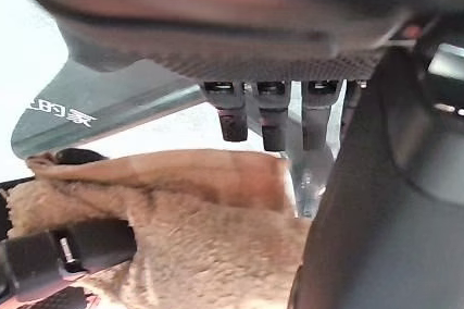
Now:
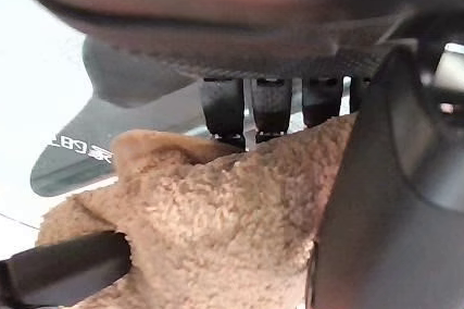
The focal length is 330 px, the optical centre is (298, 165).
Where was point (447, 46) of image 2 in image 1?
moved
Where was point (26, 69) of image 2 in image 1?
out of view
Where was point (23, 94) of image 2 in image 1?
out of view
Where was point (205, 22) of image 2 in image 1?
on the gripper
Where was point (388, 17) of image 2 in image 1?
on the gripper
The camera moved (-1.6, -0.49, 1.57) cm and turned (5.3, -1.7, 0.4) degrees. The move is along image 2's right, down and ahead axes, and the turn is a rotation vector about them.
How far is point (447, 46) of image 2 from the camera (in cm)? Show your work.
In image 1: it moved, so can't triangulate
Depth by eye: about 6.0 cm
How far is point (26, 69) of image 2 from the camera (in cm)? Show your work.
In image 1: out of view, so can't triangulate
Depth by eye: about 30.7 cm
